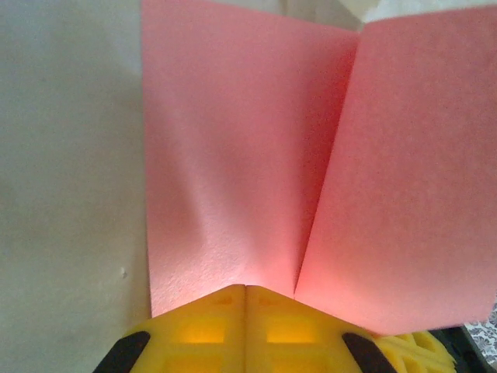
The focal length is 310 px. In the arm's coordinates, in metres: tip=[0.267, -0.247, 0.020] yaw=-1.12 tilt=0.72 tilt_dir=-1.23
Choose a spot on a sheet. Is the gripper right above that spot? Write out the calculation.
Sheet: pixel (233, 155)
Going straight down, the gripper lands at: (233, 288)
Error right in the picture ≈ 0.001 m
Error up in the picture ≈ 0.046 m
Picture right, in the arm's axes = (cos(yaw), sin(yaw)) = (cos(-1.12), sin(-1.12)) = (0.436, -0.900)
Picture up, in the arm's axes = (-sin(yaw), cos(yaw)) = (0.900, 0.436)
Move = error right × picture right + error up × picture up = 0.001 × (0.436, -0.900) + 0.046 × (0.900, 0.436) = (0.042, 0.019) m
Goal = tip + move = (0.267, -0.247) + (0.042, 0.019) = (0.309, -0.228) m
Length of the move = √(0.042² + 0.019²) = 0.046 m
Lined up (within 0.02 m)? 0.046 ≥ 0.02, so no
